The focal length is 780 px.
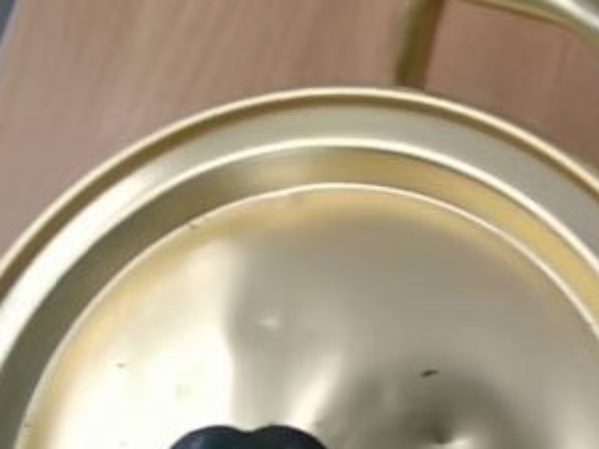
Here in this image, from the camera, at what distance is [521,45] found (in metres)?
0.238

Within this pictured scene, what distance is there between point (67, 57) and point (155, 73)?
0.041 m

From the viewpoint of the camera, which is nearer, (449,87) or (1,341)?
(1,341)

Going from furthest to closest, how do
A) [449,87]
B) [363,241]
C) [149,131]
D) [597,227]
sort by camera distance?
[149,131]
[449,87]
[363,241]
[597,227]

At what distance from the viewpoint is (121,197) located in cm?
17.3

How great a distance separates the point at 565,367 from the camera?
0.130 meters

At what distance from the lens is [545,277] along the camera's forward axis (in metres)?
0.136

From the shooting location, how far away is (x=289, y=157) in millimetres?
161

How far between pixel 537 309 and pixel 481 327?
0.011 metres

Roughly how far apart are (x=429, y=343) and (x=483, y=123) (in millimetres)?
43

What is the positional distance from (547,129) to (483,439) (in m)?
0.121

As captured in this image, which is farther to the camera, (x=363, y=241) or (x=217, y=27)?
(x=217, y=27)

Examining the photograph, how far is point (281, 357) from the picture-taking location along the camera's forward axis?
151mm

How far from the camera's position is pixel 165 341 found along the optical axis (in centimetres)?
16.3

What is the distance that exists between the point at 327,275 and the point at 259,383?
25 millimetres

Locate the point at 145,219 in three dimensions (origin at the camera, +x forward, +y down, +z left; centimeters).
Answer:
(17.0, -0.1, 3.1)

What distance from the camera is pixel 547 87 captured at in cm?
22.9

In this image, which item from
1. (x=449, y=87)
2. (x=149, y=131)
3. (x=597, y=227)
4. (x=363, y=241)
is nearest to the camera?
(x=597, y=227)

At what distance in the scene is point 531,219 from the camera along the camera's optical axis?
138mm

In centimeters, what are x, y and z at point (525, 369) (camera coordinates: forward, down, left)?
(13.2, 2.5, -4.0)

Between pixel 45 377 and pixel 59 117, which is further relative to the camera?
pixel 59 117

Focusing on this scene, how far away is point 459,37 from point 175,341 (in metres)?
0.140

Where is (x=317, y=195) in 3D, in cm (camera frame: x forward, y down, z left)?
(16.0, -0.6, -0.4)
